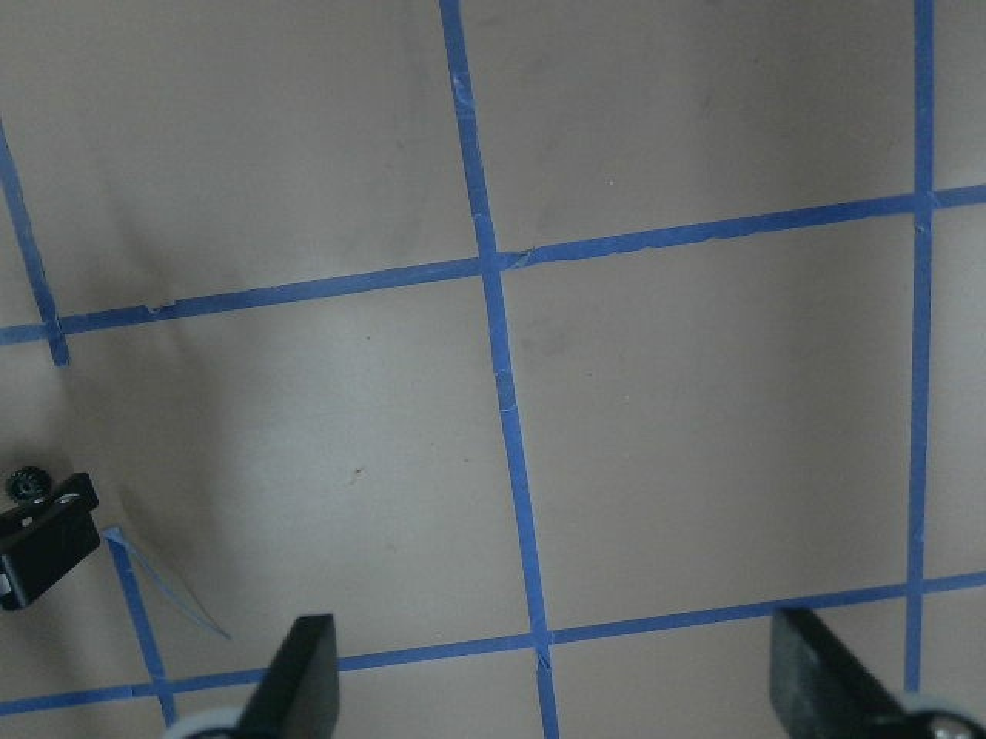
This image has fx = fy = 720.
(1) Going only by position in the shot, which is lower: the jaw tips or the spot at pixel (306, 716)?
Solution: The spot at pixel (306, 716) is lower in the shot.
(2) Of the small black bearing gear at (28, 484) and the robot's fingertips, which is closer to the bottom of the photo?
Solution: The robot's fingertips are nearer the bottom of the photo than the small black bearing gear at (28, 484).
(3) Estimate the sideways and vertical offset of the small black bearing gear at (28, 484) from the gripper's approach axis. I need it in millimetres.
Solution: It's 286 millimetres to the left and 38 millimetres down in the gripper's frame.
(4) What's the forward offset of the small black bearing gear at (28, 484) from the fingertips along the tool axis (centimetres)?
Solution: About 25.3 centimetres.
